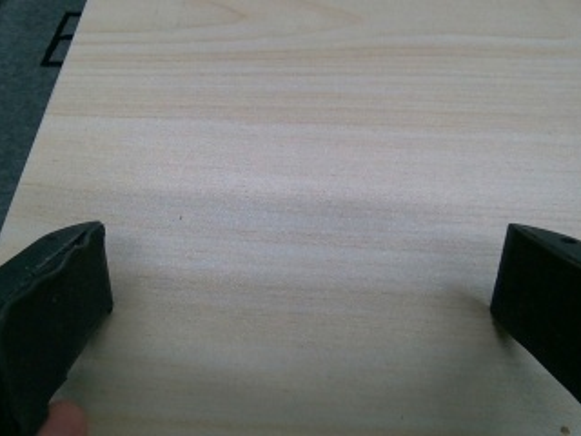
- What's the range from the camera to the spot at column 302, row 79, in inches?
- Close to 5.1 in.
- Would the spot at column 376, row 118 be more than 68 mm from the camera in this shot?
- yes
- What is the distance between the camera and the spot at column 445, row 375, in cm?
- Approximately 9.4 cm.
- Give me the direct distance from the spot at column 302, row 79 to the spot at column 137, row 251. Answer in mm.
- Roughly 76 mm in a straight line.
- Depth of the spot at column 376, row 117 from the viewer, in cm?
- 12.5 cm.
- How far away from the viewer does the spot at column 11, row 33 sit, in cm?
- Looks like 105.6 cm.
